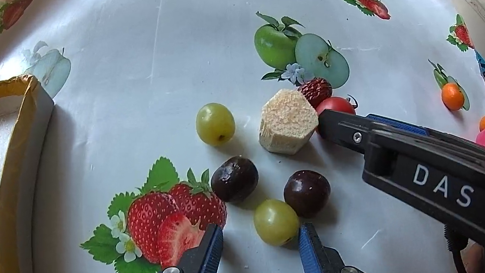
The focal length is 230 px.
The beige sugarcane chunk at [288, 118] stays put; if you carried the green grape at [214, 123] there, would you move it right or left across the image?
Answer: Right.
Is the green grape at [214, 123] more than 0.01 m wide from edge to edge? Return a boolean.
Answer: True
